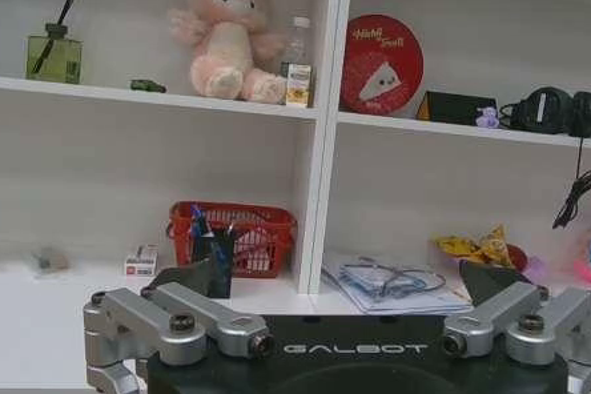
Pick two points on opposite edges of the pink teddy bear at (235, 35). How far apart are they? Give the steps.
Physical span ≈ 20.2 cm
Edges: (173, 34), (282, 36)
Apparent span = √((282 − 173)² + (36 − 34)²) = 109 px
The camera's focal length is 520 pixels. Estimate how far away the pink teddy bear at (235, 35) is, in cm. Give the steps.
Distance = focal length × physical span ÷ apparent span = 520 × 20.2 ÷ 109 = 96.4 cm
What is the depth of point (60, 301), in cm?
77.4
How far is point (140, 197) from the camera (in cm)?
105.1
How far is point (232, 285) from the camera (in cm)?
91.7
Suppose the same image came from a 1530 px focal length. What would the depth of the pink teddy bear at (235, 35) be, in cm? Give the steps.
Distance = focal length × physical span ÷ apparent span = 1530 × 20.2 ÷ 109 = 283.5 cm
